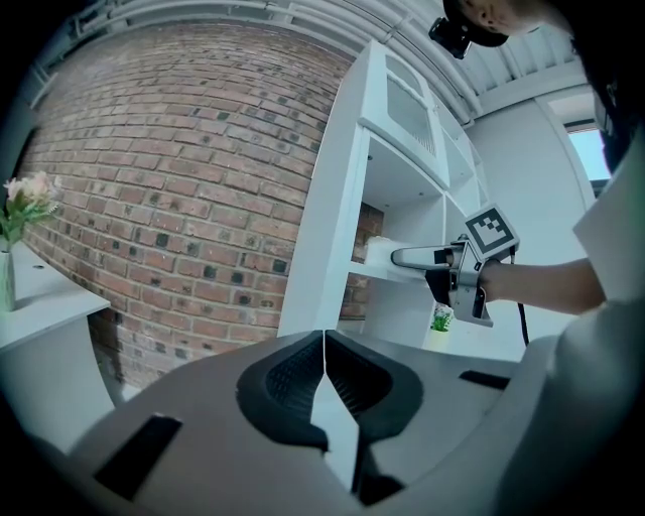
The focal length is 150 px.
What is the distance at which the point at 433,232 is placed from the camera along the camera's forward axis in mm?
330

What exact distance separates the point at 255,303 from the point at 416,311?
45.2 centimetres

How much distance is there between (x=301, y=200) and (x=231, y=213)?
226 millimetres

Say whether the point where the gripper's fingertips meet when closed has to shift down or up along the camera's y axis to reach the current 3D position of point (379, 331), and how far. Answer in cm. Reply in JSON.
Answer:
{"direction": "down", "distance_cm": 17.0}

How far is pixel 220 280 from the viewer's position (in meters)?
0.395

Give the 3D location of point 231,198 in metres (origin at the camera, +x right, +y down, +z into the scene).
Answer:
(-0.273, -0.178, 0.399)

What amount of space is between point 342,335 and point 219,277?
43.3cm

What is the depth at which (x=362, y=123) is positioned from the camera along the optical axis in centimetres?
21.1

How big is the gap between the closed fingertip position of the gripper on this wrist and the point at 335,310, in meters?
0.090

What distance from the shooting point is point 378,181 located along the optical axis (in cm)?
35.0

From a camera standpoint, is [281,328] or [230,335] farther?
[230,335]

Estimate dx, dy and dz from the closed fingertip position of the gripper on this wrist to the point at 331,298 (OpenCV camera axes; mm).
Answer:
(3, 1, 87)

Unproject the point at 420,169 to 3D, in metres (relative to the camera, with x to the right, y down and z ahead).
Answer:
(0.217, -0.194, 0.275)

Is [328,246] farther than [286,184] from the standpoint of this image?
No

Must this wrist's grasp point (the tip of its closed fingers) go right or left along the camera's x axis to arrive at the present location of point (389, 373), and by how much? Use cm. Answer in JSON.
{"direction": "right", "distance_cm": 2.0}

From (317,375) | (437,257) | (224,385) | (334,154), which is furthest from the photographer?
(334,154)

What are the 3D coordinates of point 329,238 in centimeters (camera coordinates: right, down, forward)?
(0.9, -2.7, 21.6)

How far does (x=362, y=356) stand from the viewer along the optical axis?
68 millimetres

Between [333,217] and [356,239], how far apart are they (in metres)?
0.375

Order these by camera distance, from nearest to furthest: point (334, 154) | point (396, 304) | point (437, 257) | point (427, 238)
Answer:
1. point (437, 257)
2. point (334, 154)
3. point (427, 238)
4. point (396, 304)

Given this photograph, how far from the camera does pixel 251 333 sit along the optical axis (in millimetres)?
431

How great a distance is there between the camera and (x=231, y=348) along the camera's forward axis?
0.404m

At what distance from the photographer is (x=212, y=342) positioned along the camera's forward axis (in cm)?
38.0

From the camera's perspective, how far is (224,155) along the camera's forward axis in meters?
0.379

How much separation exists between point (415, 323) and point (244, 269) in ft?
1.600

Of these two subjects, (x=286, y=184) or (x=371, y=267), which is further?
(x=286, y=184)

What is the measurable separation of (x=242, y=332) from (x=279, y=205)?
0.420 m
